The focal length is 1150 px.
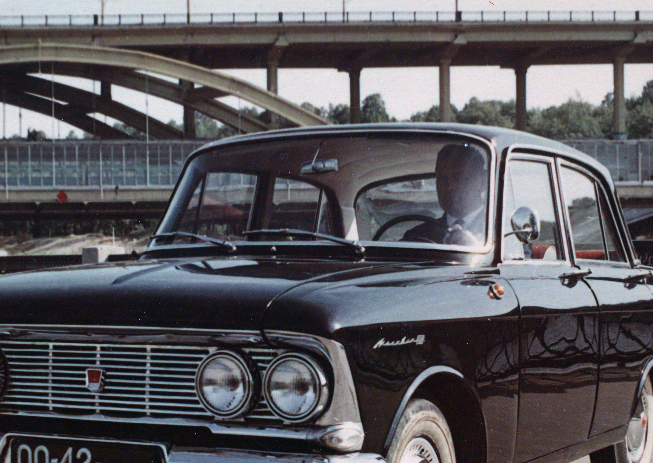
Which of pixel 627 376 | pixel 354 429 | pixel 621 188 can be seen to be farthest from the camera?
pixel 621 188

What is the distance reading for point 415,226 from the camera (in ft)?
16.5

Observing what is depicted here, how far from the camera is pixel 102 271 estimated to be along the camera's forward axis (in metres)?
4.48

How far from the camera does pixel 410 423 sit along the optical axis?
13.2 ft

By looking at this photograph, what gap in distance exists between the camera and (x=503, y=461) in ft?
15.3

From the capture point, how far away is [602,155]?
250 ft

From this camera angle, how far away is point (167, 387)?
3829 mm

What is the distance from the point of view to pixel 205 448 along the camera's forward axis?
3695mm

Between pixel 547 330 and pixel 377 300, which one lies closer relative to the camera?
pixel 377 300

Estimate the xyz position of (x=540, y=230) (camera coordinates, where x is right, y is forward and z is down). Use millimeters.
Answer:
(984, 5407, -4)

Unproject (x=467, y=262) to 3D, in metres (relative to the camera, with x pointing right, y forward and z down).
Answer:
(0.58, 4.77, 0.13)

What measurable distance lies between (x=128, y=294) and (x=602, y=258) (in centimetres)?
308

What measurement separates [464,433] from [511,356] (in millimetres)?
393

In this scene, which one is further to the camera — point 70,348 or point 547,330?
point 547,330

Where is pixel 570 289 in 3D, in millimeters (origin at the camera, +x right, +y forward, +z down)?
(1121, 5401, 269)

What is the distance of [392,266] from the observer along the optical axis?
451 centimetres

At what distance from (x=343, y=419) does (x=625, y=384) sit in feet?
8.79

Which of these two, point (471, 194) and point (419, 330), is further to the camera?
point (471, 194)

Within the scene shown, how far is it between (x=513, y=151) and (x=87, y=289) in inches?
85.6

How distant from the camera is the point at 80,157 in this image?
7787 cm

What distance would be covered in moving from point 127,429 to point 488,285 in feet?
5.29

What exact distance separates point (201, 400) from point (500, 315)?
143 centimetres

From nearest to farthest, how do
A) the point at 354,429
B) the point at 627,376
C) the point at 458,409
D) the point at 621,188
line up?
the point at 354,429 < the point at 458,409 < the point at 627,376 < the point at 621,188
